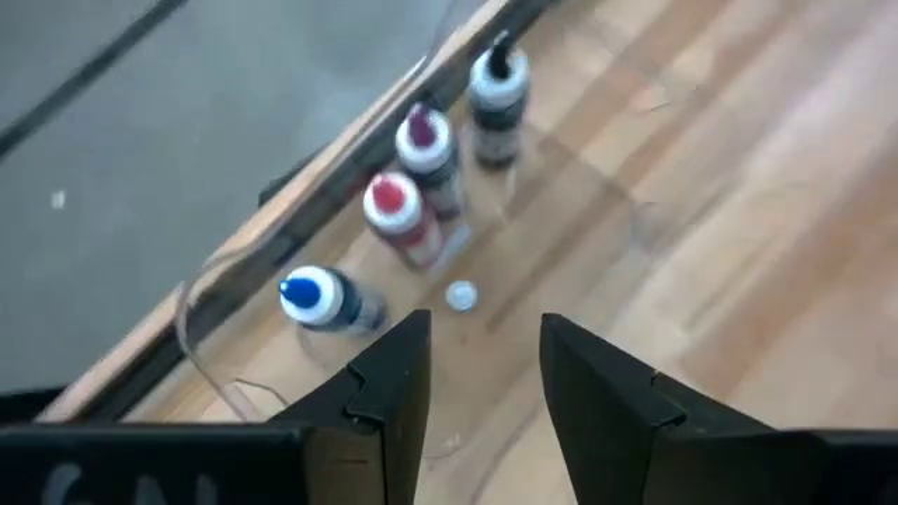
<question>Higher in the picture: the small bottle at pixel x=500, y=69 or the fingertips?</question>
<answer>the small bottle at pixel x=500, y=69</answer>
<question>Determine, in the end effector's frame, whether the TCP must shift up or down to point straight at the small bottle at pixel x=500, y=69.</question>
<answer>up</answer>
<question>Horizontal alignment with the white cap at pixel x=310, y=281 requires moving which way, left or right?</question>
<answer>left</answer>
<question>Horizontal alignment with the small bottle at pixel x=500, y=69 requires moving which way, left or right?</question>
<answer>right</answer>
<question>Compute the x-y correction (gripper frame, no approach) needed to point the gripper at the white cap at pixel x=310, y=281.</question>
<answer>7.9 cm left; 3.0 cm down</answer>
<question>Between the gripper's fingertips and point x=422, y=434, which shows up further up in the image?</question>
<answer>the gripper's fingertips</answer>
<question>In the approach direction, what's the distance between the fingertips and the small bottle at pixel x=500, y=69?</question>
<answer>approximately 16.6 cm</answer>
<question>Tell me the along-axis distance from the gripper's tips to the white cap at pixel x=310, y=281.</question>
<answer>approximately 10.5 cm</answer>
